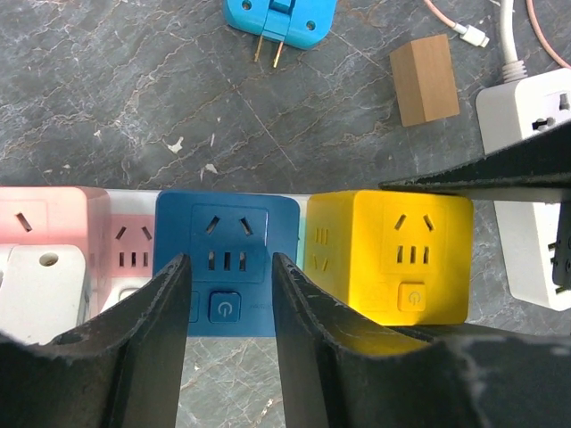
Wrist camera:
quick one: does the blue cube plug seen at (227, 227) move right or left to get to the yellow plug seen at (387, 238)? Right
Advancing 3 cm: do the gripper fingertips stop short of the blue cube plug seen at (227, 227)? No
